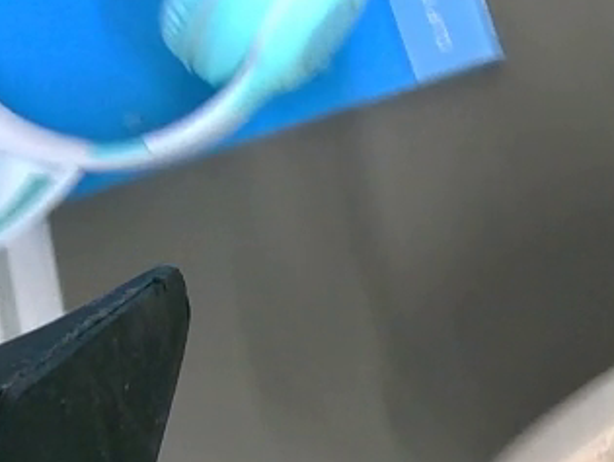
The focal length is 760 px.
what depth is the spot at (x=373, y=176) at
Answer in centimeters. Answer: Looks like 35.4 cm.
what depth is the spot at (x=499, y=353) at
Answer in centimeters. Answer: Looks like 35.6 cm.
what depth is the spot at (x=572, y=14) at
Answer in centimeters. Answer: Looks like 35.7 cm.
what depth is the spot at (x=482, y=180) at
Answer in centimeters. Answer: Looks like 35.6 cm.
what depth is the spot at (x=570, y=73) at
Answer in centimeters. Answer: Looks like 35.7 cm.
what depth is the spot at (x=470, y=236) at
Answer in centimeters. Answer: Looks like 35.6 cm.
